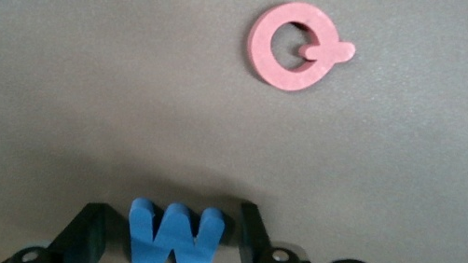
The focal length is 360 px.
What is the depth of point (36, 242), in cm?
15.2
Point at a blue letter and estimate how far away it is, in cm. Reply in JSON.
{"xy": [150, 250], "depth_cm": 14.5}
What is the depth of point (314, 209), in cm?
15.2
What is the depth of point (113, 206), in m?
0.150
